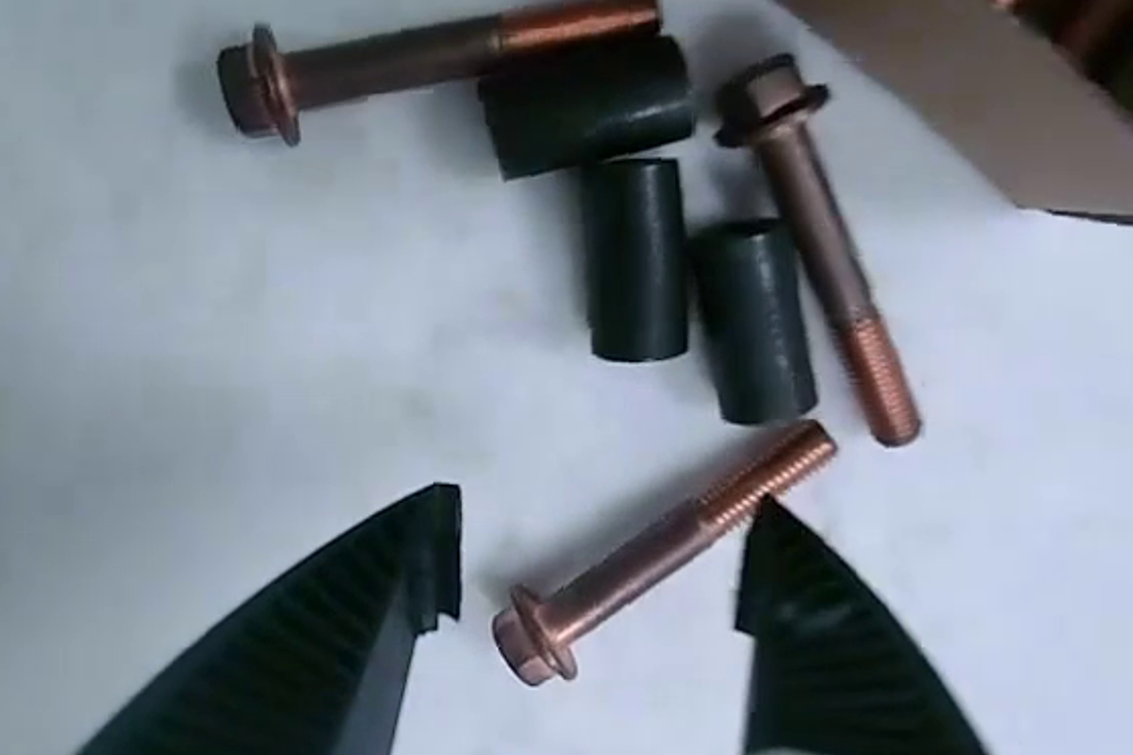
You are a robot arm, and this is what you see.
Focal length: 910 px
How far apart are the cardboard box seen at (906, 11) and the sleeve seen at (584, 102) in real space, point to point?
roughly 4.8 cm
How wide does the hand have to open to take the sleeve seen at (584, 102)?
roughly 2.0 cm
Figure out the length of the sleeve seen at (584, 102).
roughly 3.3 cm
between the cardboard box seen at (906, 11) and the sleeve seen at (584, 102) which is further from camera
the sleeve
